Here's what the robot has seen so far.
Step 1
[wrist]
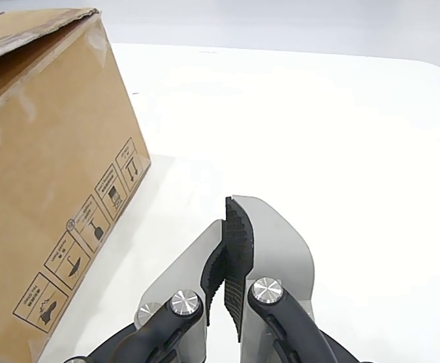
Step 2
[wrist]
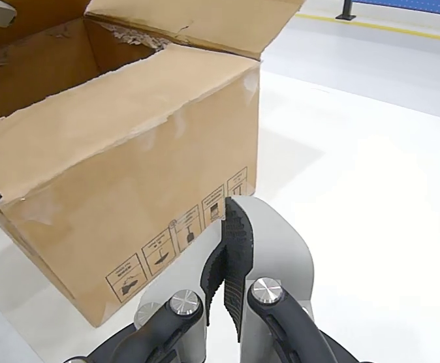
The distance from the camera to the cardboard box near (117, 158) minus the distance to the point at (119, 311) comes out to -7.3 centimeters.
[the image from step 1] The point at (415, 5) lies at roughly 198.2 centimeters from the camera.
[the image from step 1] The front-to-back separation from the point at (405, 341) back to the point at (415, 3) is 178.3 centimeters.
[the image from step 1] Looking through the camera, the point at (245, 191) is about 32.7 centimeters away.
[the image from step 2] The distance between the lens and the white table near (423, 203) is 36.1 centimeters.
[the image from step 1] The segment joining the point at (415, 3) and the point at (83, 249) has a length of 248.0 centimeters.
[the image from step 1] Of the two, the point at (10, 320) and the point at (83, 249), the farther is the point at (83, 249).
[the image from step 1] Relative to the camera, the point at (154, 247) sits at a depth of 29.4 centimeters.
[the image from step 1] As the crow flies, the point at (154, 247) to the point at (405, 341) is 22.4 centimeters.
